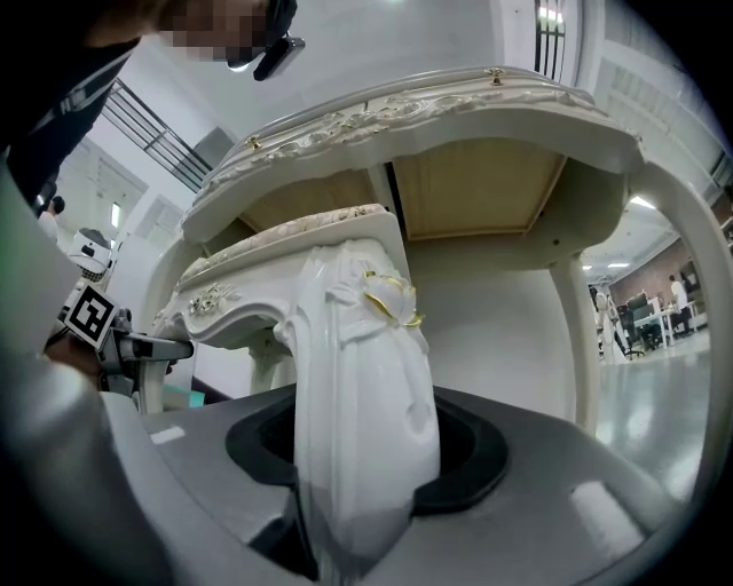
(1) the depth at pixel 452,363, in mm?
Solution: 384 millimetres.
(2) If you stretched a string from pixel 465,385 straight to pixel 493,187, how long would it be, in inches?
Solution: 16.9 inches.
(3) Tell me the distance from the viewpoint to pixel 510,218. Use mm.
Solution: 305 millimetres.
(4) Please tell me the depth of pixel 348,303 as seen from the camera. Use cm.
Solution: 6.9 centimetres.
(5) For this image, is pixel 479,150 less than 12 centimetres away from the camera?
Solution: No.
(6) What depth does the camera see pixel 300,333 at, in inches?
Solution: 2.6 inches.
